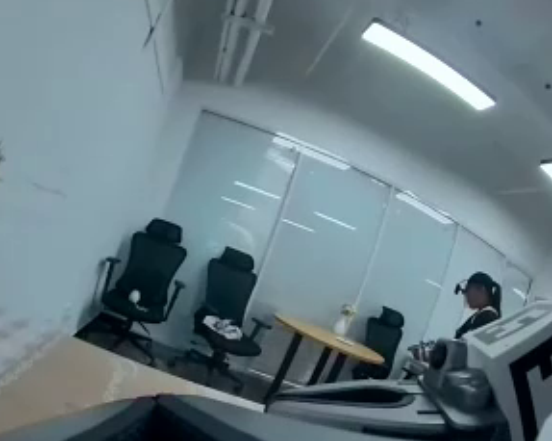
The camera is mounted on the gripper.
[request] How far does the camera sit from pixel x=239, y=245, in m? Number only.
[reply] 2.867
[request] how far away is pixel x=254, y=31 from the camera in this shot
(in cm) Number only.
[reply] 215.1
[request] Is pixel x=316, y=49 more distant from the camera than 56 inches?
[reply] yes
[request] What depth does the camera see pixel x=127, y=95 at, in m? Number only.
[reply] 1.449
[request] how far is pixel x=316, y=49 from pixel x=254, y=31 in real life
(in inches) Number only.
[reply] 45.4
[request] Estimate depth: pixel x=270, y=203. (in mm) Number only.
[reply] 3004
